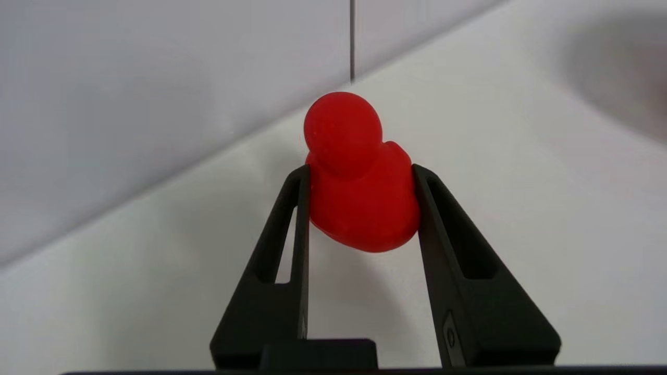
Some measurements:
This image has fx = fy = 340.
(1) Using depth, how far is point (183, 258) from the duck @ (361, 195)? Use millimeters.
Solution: About 129 millimeters.
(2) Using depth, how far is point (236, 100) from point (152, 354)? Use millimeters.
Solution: About 149 millimeters.
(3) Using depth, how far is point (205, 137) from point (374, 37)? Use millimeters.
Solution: About 141 millimeters.
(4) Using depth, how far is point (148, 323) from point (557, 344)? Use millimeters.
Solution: About 182 millimeters.
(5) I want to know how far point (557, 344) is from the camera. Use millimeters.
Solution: About 63 millimeters.
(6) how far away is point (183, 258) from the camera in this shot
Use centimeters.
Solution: About 19.1 centimeters.
